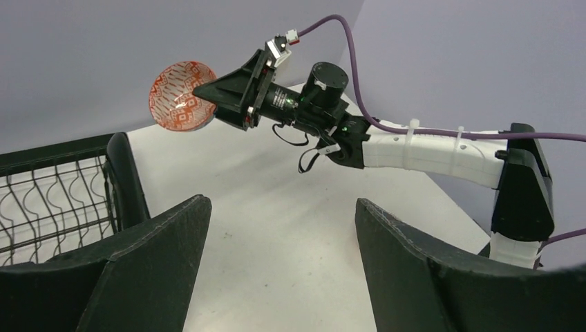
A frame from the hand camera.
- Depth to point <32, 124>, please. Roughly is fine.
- 23 inches
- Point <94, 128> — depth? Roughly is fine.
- 26 inches
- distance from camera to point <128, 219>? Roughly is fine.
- 11 inches
